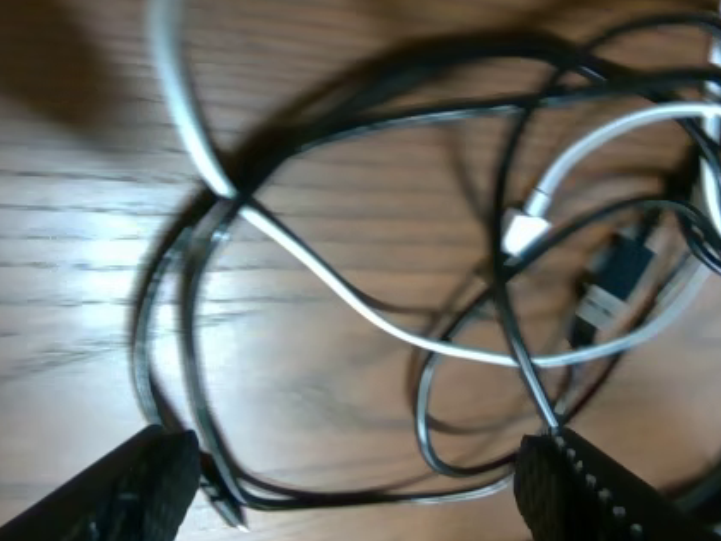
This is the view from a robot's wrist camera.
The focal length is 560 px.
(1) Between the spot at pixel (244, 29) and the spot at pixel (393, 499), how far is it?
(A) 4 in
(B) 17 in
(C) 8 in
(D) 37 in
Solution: (C) 8 in
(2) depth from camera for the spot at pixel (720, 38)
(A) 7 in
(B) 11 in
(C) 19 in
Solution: (A) 7 in
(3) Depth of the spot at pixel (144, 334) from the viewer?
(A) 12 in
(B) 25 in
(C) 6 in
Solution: (C) 6 in
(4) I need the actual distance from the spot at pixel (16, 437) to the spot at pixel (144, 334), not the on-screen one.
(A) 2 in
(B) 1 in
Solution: (A) 2 in
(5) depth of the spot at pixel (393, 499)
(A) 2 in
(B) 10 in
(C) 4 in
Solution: (B) 10 in
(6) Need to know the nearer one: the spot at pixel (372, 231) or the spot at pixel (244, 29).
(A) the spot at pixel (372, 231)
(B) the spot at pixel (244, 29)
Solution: (B) the spot at pixel (244, 29)
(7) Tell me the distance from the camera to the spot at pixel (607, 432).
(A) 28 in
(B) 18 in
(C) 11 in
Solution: (C) 11 in
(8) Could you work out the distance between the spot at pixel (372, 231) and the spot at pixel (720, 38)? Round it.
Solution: 5 in
